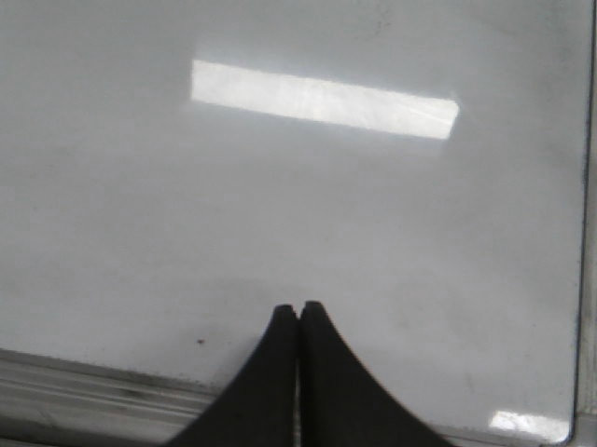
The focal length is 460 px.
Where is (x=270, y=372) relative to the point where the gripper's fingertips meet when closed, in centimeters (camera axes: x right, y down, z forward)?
(-0.6, -0.3, -3.5)

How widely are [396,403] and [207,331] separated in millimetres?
106

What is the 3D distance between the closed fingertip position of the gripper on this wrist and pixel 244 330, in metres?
0.054

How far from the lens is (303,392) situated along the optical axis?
0.093m

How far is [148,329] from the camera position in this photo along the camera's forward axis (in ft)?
0.535

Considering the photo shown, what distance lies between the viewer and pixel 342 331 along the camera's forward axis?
16.4 centimetres

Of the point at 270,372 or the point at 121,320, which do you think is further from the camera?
the point at 121,320

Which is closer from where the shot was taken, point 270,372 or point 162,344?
point 270,372

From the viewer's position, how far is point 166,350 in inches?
6.44

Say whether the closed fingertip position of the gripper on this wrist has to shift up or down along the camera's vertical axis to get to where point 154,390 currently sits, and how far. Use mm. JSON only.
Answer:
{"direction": "down", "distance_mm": 31}

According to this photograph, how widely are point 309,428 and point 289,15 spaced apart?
0.520 feet

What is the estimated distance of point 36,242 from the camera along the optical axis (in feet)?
0.527

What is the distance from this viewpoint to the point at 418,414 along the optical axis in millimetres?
160

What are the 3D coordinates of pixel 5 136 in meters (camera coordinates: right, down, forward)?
(-0.109, -0.028, 0.169)

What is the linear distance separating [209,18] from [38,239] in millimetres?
106

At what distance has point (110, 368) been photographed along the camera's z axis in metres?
0.161

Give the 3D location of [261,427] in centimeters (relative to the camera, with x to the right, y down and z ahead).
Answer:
(-0.6, 3.0, 6.5)

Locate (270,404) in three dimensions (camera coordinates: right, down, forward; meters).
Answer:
(-0.005, 0.030, 0.072)

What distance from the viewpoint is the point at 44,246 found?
0.527ft

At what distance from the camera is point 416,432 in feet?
0.212

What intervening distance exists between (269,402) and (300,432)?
4.2 cm

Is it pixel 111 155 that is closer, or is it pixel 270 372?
pixel 270 372

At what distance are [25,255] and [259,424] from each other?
0.130 meters

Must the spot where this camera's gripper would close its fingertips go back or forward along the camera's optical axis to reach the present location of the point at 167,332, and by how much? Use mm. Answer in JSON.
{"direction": "forward", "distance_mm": 46}
